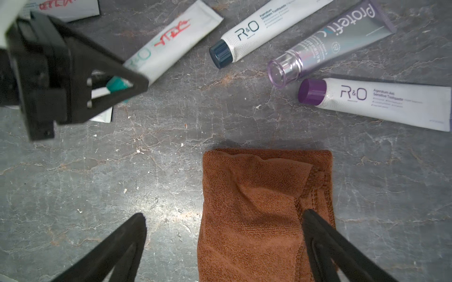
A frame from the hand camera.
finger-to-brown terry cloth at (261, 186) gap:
3 inches
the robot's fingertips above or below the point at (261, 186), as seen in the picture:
below
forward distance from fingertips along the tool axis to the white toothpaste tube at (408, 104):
5 inches
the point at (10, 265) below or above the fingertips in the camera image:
below
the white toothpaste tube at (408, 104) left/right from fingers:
8 inches right
